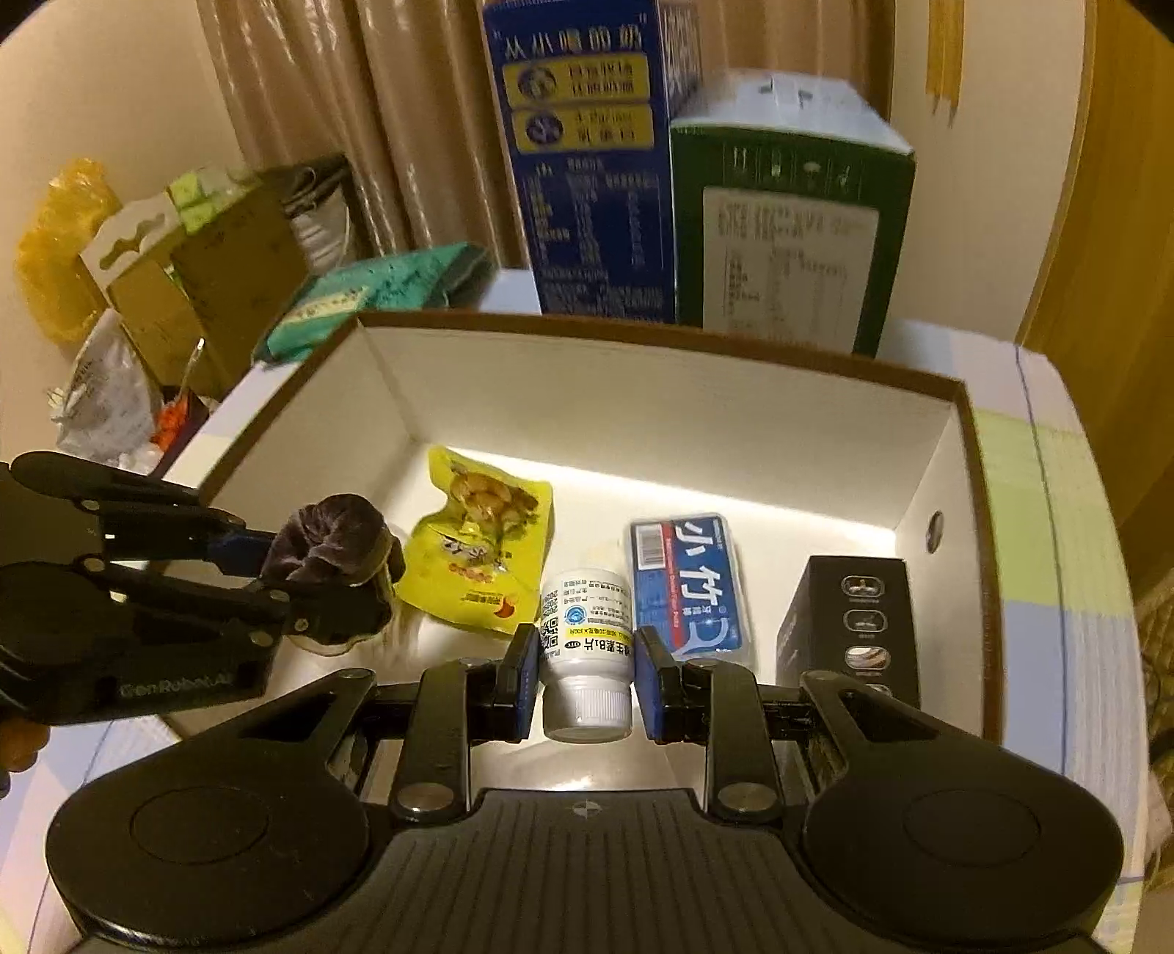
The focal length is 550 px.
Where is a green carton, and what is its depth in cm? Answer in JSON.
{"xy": [792, 205], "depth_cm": 23.5}
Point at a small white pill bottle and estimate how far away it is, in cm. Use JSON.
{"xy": [587, 635], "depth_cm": 13.3}
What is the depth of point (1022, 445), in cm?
32.2
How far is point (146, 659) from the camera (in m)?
0.10
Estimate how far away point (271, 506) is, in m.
0.27
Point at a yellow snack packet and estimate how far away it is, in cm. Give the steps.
Location: (480, 558)
Endpoints: (413, 528), (545, 561)
Span in pixels = sqrt((545 - 413)^2 + (561 - 528)^2) = 136 px
Real span ≈ 7.7 cm
Depth = focal length * real span / span in pixels = 550 * 7.7 / 136 = 31.1 cm
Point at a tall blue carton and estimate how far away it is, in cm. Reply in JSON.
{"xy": [587, 147], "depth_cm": 25.0}
